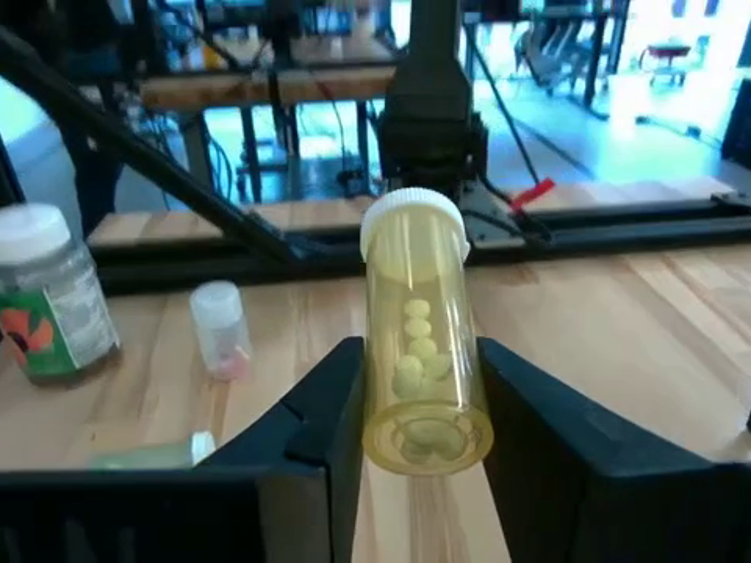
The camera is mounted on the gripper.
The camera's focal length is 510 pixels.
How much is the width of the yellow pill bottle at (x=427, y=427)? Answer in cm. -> 2.0 cm
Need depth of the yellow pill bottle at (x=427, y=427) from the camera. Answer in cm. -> 8.4 cm
